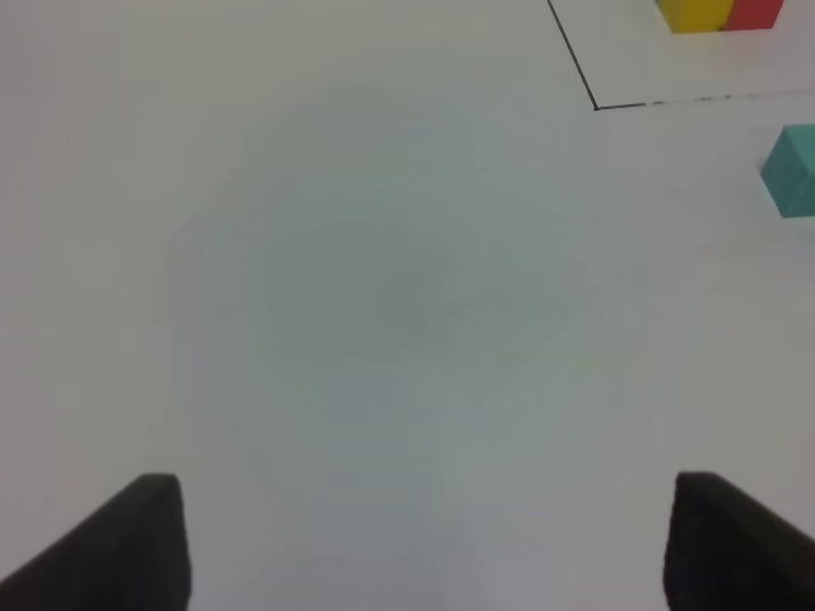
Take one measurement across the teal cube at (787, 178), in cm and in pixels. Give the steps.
Physical size ≈ 5.4 cm
Edges: (787, 126), (787, 217)
Size in pixels = 217 - 126 = 91 px
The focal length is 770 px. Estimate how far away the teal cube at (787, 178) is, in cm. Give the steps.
Depth = focal length × physical size / size in pixels = 770 × 5.4 / 91 = 45.7 cm
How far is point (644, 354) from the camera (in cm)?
41.0
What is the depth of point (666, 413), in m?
0.39
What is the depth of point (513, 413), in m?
0.39
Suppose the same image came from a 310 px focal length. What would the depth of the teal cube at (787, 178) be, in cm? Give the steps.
Depth = focal length × physical size / size in pixels = 310 × 5.4 / 91 = 18.4 cm
